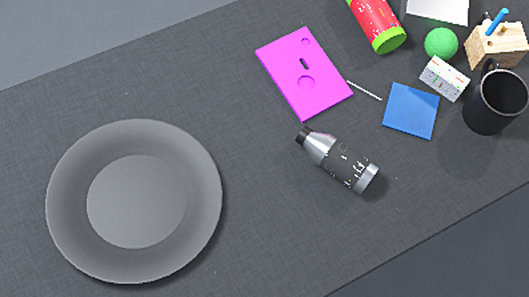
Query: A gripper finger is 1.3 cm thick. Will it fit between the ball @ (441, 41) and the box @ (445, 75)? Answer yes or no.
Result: no
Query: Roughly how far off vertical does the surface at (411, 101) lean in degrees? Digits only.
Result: 90
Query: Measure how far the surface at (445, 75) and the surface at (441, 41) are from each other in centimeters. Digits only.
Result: 5.8
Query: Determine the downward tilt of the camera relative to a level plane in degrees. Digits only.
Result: 69
